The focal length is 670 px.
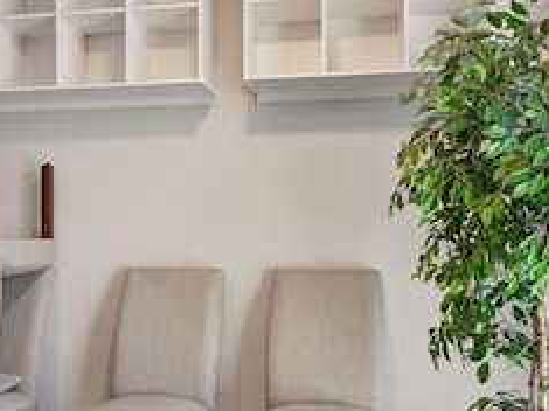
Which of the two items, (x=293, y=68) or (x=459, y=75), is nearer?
(x=459, y=75)

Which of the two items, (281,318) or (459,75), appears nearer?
(459,75)

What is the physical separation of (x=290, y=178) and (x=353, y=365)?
0.81 m

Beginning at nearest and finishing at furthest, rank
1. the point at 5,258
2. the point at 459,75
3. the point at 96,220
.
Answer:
the point at 459,75 < the point at 5,258 < the point at 96,220

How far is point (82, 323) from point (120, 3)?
1.41 m

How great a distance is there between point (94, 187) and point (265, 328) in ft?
3.21

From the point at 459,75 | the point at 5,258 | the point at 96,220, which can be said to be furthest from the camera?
the point at 96,220

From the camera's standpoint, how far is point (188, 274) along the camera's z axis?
2.78 metres

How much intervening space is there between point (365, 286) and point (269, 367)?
1.63 feet

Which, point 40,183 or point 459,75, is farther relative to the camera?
point 40,183

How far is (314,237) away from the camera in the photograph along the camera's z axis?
2853 millimetres

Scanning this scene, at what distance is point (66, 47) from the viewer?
2689 mm

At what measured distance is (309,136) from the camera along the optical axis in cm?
287

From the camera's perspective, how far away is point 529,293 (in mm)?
1826

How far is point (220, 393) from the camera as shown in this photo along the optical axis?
285 centimetres

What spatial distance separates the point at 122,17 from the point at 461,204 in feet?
5.23

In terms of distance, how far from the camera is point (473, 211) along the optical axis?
185 centimetres

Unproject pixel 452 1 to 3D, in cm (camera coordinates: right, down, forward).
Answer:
(65, -77, 268)

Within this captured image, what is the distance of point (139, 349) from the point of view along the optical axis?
269 centimetres

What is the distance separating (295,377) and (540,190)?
1.26m

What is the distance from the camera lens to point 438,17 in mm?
2769

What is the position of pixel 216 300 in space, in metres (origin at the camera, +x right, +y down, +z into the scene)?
(-0.25, 0.39, 2.72)

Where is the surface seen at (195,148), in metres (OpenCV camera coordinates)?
(-0.36, -0.24, 2.91)
